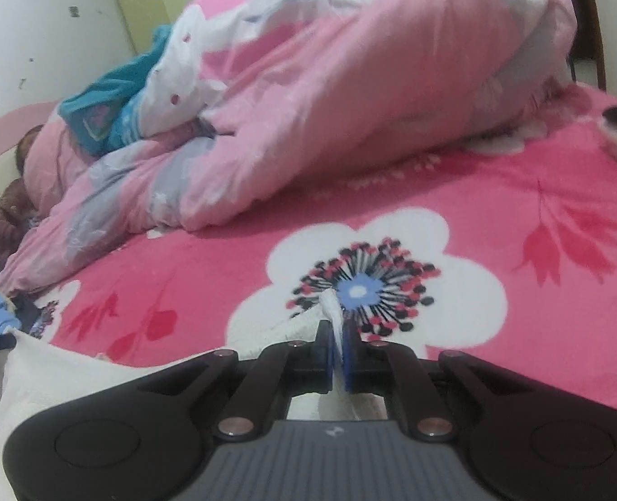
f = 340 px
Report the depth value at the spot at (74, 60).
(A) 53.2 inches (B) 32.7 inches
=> (A) 53.2 inches
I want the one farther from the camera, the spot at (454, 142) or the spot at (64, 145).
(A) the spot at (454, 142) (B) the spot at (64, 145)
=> (B) the spot at (64, 145)
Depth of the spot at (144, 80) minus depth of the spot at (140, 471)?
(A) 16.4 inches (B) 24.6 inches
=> (B) 24.6 inches
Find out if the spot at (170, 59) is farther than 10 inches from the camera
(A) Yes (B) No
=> (A) Yes
